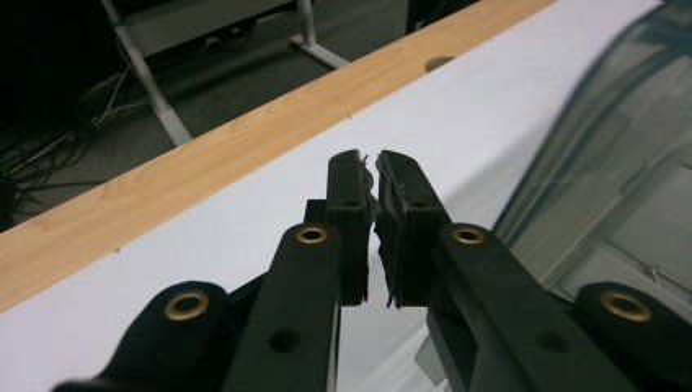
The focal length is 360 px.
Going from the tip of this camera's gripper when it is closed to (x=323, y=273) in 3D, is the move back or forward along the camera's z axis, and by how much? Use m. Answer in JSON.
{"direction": "back", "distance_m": 0.042}

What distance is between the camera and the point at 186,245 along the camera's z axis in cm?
23.1

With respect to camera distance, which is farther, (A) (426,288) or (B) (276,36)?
(B) (276,36)

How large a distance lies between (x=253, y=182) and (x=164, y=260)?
8.1 cm

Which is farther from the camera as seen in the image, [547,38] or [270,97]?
[270,97]

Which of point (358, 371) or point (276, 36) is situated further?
point (276, 36)

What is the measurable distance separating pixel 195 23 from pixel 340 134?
1.41 m

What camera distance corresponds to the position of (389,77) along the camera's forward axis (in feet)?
1.26

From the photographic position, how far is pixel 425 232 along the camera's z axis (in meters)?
0.08

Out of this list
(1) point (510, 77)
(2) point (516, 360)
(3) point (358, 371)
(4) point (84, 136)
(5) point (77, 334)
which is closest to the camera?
(2) point (516, 360)

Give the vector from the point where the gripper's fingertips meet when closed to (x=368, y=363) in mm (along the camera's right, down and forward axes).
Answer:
(6, 88, 69)

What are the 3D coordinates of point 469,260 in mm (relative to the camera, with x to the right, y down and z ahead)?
(24, 12, 68)

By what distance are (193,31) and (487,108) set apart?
4.785ft

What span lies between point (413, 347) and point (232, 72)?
1747 mm

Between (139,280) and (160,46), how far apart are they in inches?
56.79

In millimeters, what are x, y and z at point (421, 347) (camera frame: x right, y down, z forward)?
(38, 76, 178)

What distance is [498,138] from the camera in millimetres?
280

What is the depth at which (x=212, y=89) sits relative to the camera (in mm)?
1605

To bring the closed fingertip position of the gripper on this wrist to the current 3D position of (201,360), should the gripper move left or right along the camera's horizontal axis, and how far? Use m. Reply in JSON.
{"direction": "left", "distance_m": 0.026}

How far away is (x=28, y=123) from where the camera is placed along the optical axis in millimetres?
1284

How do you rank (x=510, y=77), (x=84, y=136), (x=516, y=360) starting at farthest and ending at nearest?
(x=84, y=136) > (x=510, y=77) > (x=516, y=360)

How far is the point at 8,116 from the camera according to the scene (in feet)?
4.12

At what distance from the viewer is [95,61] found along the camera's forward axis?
1.42 metres

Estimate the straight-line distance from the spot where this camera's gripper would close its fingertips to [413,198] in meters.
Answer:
0.03

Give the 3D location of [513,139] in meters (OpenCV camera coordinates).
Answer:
(0.131, -0.044, 0.277)

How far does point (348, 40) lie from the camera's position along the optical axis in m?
1.81

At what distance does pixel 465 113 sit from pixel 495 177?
0.08 metres
